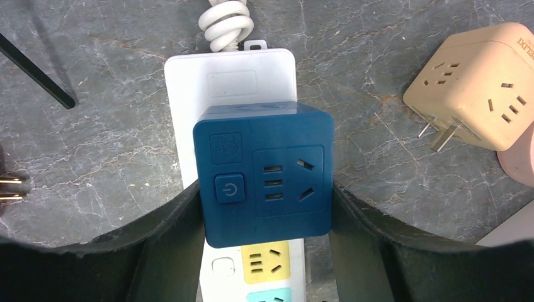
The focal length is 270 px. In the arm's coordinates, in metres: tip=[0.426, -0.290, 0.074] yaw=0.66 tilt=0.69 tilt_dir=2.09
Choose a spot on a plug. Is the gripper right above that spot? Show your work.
Plug: pixel (264, 143)
Spot straight below the gripper: (267, 185)
Offset right in the image ≈ -0.004 m
Offset up in the image ≈ 0.029 m
Image right, in the arm's axes = (cos(yaw), sin(yaw)) = (cos(0.66), sin(0.66)) = (0.790, 0.613)
Image up, in the arm's axes = (-sin(yaw), cos(yaw)) = (-0.613, 0.790)
Move = offset right * image right + offset up * image up = -0.004 * (0.790, 0.613) + 0.029 * (-0.613, 0.790) = (-0.021, 0.020) m
Target = tip + move = (0.426, -0.290) + (-0.021, 0.020) = (0.405, -0.270) m
Length of the move = sqrt((-0.021)^2 + 0.020^2) = 0.029 m
Lined up (within 0.02 m)? 0.029 >= 0.02, so no
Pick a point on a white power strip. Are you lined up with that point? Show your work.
White power strip: pixel (249, 77)
Spot straight below the gripper: (267, 185)
Offset right in the image ≈ -0.007 m
Offset up in the image ≈ 0.059 m
Image right, in the arm's axes = (cos(yaw), sin(yaw)) = (cos(0.66), sin(0.66)) = (0.790, 0.613)
Image up, in the arm's axes = (-sin(yaw), cos(yaw)) = (-0.613, 0.790)
Move = offset right * image right + offset up * image up = -0.007 * (0.790, 0.613) + 0.059 * (-0.613, 0.790) = (-0.042, 0.042) m
Target = tip + move = (0.426, -0.290) + (-0.042, 0.042) = (0.384, -0.248) m
Length of the move = sqrt((-0.042)^2 + 0.042^2) = 0.059 m
Lined up (within 0.02 m)? 0.059 >= 0.02, so no
